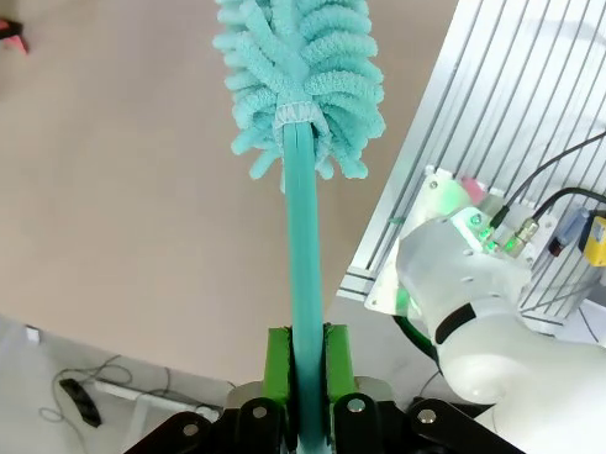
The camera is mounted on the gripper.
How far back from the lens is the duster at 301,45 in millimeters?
139 mm
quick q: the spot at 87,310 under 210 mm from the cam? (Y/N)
N
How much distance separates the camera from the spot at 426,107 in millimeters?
546 mm
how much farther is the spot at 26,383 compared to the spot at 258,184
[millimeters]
1467 mm
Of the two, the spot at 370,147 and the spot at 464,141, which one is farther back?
the spot at 464,141
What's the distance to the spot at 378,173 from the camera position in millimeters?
437 mm
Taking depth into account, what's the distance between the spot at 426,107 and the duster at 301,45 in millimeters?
446 mm
